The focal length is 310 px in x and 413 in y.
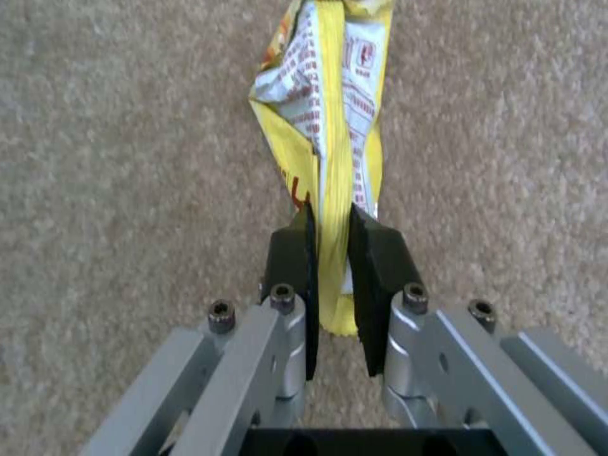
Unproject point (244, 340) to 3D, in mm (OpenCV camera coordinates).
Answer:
(-13, 18, 65)

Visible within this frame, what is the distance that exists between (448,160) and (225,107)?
0.351ft

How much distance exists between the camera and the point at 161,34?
149mm

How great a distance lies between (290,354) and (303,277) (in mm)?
17

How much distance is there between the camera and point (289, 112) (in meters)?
0.129

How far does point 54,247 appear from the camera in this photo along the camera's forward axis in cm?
12.9

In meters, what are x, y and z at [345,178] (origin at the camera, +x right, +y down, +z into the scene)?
(0.016, -0.014, 0.121)

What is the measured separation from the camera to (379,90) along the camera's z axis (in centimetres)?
13.1

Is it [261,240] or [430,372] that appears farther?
[261,240]

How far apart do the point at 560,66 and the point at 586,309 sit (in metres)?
0.091

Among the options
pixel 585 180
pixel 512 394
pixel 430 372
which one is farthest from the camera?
pixel 585 180

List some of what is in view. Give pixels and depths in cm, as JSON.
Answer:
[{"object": "crumpled strip", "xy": [330, 120], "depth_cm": 11.8}]

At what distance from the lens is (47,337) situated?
0.127 metres

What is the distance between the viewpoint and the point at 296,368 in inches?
3.19

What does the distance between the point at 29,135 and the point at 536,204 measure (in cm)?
23.5

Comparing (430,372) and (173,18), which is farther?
(173,18)

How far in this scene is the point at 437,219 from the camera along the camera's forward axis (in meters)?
0.140

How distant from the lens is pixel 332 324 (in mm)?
128
